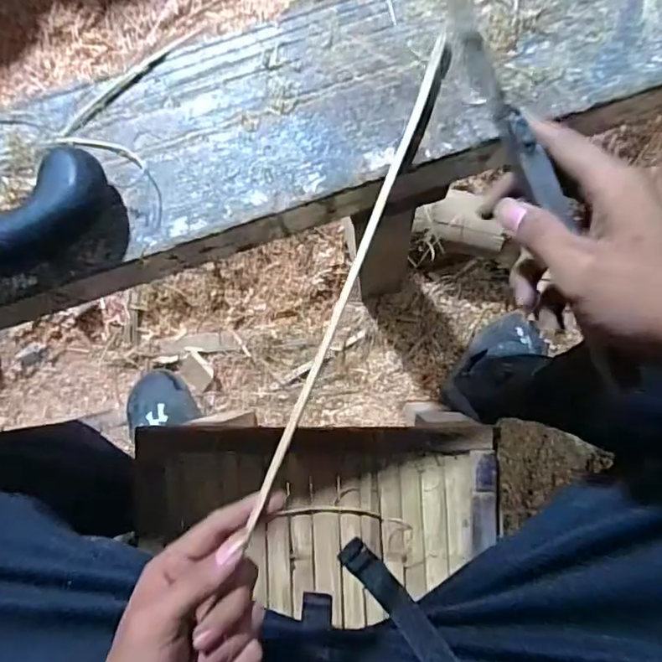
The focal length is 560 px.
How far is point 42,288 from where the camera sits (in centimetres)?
36.1

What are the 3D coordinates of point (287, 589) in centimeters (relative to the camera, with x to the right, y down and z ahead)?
(-4.0, 24.1, 52.8)

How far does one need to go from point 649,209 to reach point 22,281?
35.8 cm

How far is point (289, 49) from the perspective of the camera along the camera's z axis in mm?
365

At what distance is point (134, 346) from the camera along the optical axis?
0.889 meters

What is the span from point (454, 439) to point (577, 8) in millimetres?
352

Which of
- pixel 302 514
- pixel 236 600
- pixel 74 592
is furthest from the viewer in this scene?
pixel 302 514

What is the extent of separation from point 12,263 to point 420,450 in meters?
0.369

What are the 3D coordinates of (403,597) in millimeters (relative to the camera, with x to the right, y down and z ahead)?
(54, 201, 424)

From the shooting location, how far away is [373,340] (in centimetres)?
86.6

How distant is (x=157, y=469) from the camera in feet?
1.784

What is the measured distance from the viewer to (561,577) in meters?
0.383

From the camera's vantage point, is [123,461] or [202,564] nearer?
[202,564]

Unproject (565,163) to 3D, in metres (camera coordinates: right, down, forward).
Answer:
(0.122, -0.087, 0.293)

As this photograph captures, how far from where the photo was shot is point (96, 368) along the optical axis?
0.896 m

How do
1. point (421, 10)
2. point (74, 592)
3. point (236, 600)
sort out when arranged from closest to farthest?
point (236, 600)
point (421, 10)
point (74, 592)

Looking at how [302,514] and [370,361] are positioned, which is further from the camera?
[370,361]

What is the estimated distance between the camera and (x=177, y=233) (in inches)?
13.99

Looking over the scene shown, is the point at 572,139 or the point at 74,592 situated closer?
the point at 572,139

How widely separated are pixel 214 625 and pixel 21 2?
90.0cm

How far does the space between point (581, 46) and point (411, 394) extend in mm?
586

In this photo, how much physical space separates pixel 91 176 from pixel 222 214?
79 millimetres

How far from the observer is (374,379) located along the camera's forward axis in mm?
873
